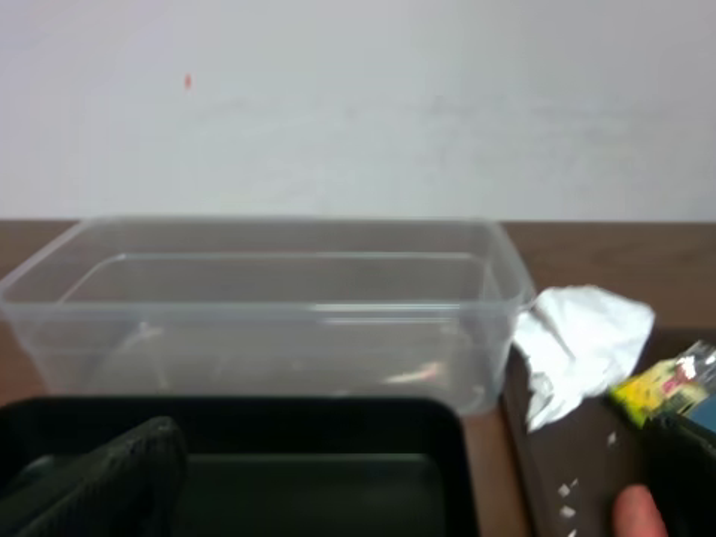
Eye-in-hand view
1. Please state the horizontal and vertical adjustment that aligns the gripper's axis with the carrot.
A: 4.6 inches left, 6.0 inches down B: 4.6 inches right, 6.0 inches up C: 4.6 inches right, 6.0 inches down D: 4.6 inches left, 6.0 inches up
C: 4.6 inches right, 6.0 inches down
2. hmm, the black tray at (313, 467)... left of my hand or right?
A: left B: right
A: left
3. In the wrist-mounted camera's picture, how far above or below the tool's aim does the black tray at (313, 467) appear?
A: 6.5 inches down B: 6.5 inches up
A: 6.5 inches down
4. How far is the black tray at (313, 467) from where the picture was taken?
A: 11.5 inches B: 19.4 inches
A: 11.5 inches
